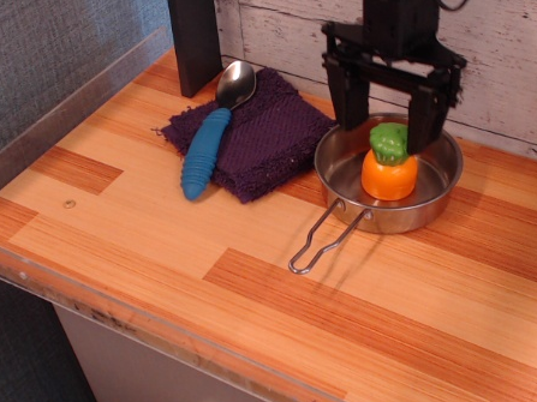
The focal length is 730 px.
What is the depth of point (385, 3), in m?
0.422
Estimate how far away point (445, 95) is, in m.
0.439
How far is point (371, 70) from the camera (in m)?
0.463
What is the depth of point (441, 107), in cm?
45.0
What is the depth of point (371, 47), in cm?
44.5
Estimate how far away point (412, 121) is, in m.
0.453
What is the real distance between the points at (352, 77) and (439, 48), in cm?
6.4
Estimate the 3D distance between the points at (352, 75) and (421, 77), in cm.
4.8
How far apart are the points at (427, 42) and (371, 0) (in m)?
0.045
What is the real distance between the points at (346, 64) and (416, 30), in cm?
5.1
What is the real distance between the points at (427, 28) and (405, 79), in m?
0.034
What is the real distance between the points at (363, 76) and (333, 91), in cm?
2.3
